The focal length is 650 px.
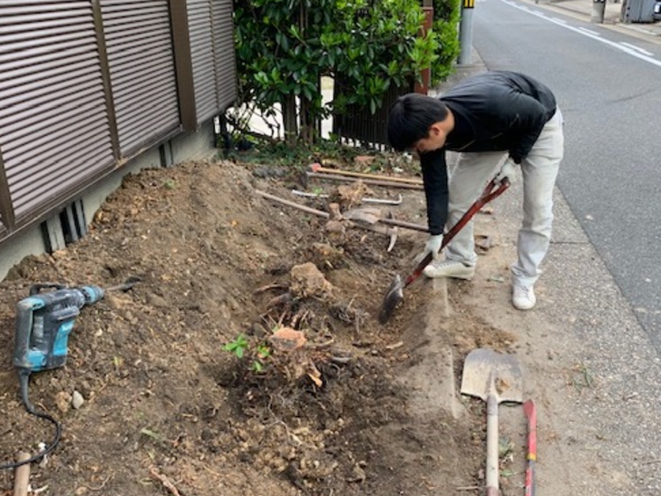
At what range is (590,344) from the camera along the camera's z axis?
144 inches

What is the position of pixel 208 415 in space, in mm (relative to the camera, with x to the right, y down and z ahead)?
(-575, 790, 3049)

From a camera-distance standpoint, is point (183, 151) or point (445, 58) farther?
point (445, 58)

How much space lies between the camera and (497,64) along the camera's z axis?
44.0 feet

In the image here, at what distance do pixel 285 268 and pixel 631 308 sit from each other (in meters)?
2.24

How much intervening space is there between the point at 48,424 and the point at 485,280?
9.45ft

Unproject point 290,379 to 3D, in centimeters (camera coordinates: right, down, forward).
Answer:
(-20, 65, 321)

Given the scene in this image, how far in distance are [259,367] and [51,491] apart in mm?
1126

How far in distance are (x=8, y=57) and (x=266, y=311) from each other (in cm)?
189

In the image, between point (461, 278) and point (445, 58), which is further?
point (445, 58)

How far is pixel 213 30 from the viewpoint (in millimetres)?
5982

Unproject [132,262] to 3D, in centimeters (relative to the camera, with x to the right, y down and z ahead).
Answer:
(-115, 9, 380)

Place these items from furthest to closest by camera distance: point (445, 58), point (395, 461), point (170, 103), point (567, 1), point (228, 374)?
1. point (567, 1)
2. point (445, 58)
3. point (170, 103)
4. point (228, 374)
5. point (395, 461)

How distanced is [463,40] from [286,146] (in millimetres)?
7102

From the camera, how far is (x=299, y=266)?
409 cm

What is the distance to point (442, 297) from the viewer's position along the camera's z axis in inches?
161

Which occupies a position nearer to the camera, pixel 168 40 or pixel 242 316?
pixel 242 316

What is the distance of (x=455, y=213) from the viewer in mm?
4341

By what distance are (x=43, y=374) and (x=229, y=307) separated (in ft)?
4.19

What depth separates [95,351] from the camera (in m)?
3.01

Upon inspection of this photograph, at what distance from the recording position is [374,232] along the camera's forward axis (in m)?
5.19

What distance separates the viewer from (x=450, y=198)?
432 centimetres

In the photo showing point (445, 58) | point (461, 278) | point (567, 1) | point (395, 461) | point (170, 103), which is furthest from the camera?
point (567, 1)
